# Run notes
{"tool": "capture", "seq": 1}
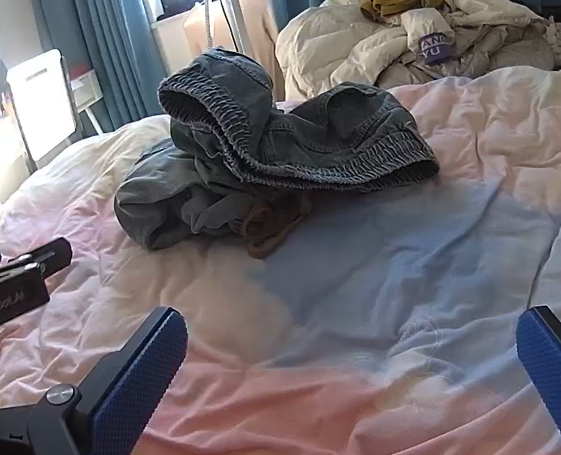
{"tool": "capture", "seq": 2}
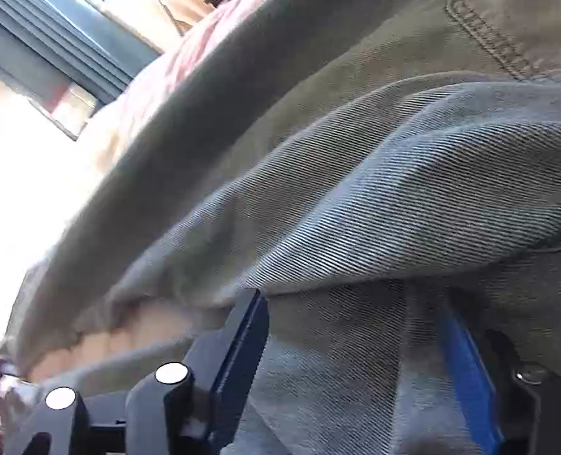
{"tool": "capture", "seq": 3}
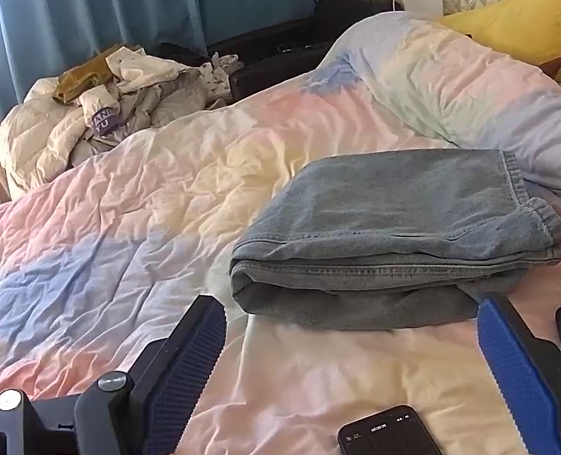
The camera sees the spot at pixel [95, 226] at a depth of 696 millimetres.
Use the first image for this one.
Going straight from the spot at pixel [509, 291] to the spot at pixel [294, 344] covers 179 millimetres.
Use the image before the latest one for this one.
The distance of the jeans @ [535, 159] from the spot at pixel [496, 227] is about 19 millimetres.
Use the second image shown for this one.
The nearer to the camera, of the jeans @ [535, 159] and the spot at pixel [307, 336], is the jeans @ [535, 159].
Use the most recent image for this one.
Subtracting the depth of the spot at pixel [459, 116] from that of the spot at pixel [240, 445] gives -249 millimetres.
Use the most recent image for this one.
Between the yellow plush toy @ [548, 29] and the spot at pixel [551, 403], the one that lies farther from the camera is the yellow plush toy @ [548, 29].
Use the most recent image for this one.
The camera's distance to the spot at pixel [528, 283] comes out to 382 millimetres.
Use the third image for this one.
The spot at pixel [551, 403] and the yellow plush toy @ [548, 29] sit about 699 millimetres from each other.
